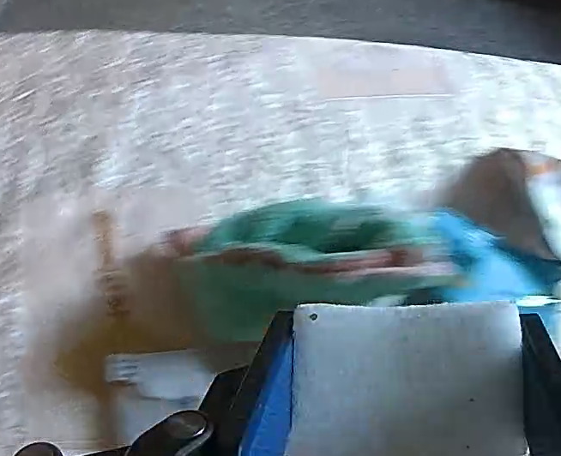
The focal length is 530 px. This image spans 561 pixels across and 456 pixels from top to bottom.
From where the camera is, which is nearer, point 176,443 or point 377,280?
point 176,443

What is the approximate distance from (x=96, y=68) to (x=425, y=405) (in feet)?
1.026

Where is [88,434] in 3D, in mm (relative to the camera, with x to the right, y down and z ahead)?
(-94, 95, 225)

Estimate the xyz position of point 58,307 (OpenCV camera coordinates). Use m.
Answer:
(-0.117, 0.041, 0.257)

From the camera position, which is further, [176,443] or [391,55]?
[391,55]

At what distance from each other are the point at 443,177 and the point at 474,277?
0.367 ft

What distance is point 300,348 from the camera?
0.112m

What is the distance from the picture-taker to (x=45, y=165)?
29.6cm

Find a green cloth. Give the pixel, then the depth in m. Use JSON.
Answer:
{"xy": [294, 264], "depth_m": 0.190}

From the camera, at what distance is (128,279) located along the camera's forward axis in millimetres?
269

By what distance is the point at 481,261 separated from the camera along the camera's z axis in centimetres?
22.9

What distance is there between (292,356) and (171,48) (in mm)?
294

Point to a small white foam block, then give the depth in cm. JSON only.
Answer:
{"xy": [406, 393], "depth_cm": 10.8}

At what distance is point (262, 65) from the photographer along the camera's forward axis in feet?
1.151

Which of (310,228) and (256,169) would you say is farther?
(256,169)

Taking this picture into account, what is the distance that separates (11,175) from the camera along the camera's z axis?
29.0 cm

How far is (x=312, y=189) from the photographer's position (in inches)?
12.02

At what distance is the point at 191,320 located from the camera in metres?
0.261

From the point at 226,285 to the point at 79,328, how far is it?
0.310 ft

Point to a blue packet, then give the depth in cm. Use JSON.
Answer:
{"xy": [496, 268], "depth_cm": 22.6}
